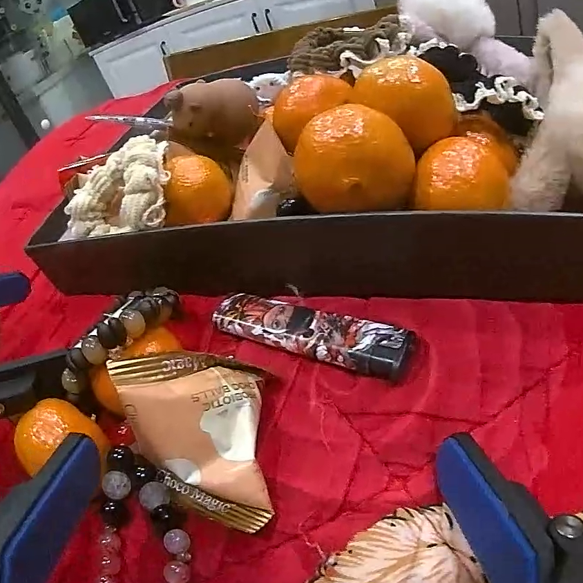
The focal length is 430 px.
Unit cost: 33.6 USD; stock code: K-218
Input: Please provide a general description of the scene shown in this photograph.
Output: A table covered with a red quilted cloth holds a dark box filled with oranges, scrunchies and soft toys. In front of the box lie a patterned lighter, a snack packet, more oranges and strings of beads. White cabinets are visible in the background, and blue-padded gripper jaws appear at the lower edges.
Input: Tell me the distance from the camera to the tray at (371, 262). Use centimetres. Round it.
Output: 14
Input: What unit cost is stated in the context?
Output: The stated unit cost is 33.6 USD.
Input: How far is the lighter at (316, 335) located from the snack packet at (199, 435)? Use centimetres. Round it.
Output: 6
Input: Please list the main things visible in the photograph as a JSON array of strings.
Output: ["dark box", "oranges", "snack packets", "patterned lighter", "beads", "scrunchies", "soft toys", "red quilted cloth", "white cabinets", "blue-padded gripper jaws"]
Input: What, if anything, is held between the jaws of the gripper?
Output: The gripper does not appear to be holding anything.
